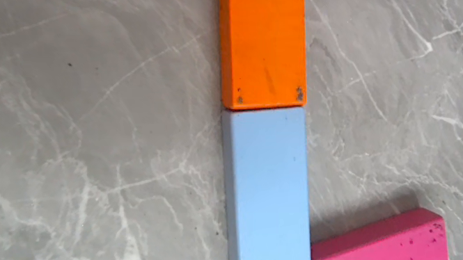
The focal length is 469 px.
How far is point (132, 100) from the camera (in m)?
0.165
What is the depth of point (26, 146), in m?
0.155
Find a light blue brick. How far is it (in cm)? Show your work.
Location: (269, 199)
Opposite edges: (226, 200), (307, 197)
Size in the image = √((307 - 226)² + (200 - 197)²) = 81 px
True size ≈ 3.0 cm
Depth = focal length · true size / size in the image = 469 · 3.0 / 81 = 17.4 cm
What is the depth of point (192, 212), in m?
0.175
